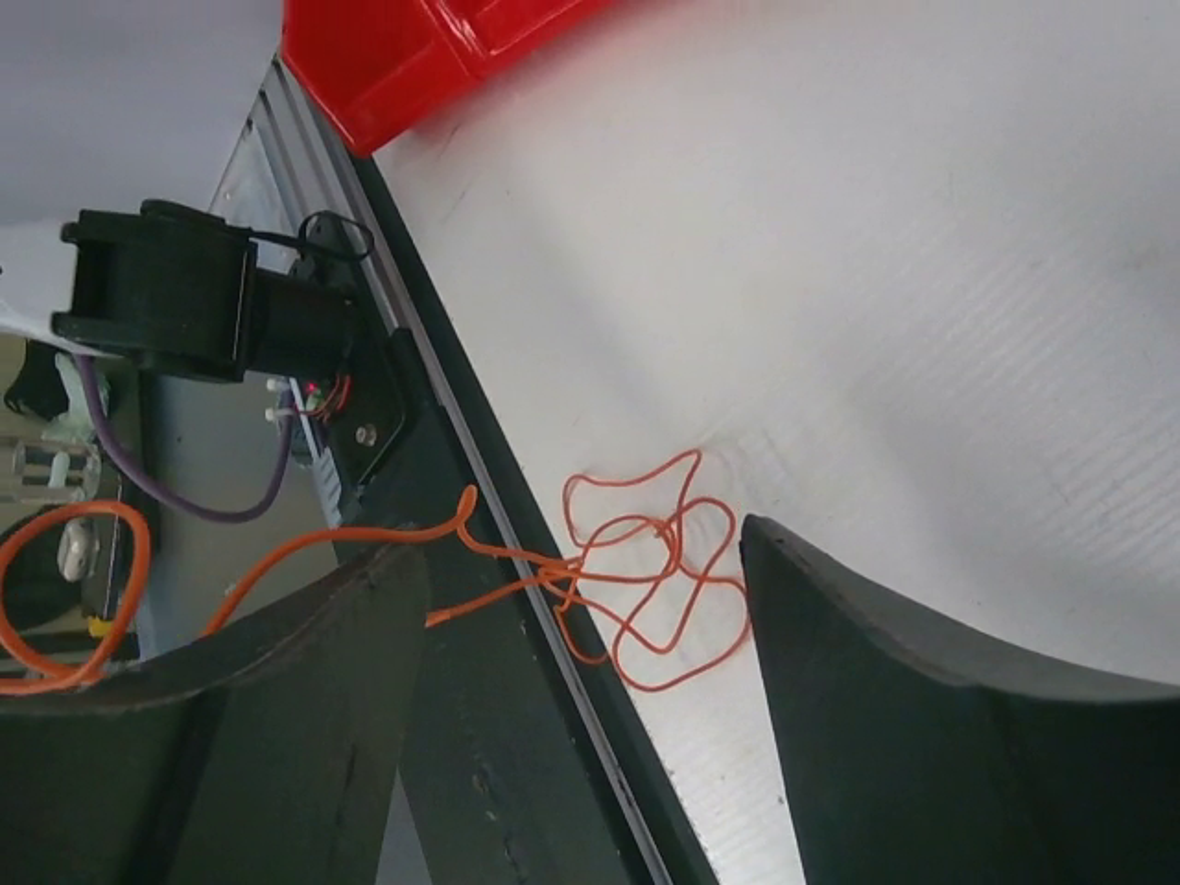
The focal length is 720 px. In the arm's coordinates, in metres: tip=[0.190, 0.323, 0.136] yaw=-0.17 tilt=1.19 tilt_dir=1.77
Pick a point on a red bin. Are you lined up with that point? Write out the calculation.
Red bin: pixel (378, 63)
Going straight down, the gripper lands at: (842, 548)
Error right in the picture ≈ -0.230 m
Error up in the picture ≈ 0.277 m
Picture right, in the arm's axes = (cos(yaw), sin(yaw)) = (cos(-0.17), sin(-0.17)) = (0.986, -0.169)
Picture up, in the arm's axes = (-sin(yaw), cos(yaw)) = (0.169, 0.986)
Move = error right × picture right + error up × picture up = -0.230 × (0.986, -0.169) + 0.277 × (0.169, 0.986) = (-0.180, 0.312) m
Goal = tip + move = (0.190, 0.323) + (-0.180, 0.312) = (0.010, 0.635) m
Length of the move = √((-0.180)² + 0.312²) = 0.360 m
Lined up (within 0.02 m)? 0.360 ≥ 0.02, so no
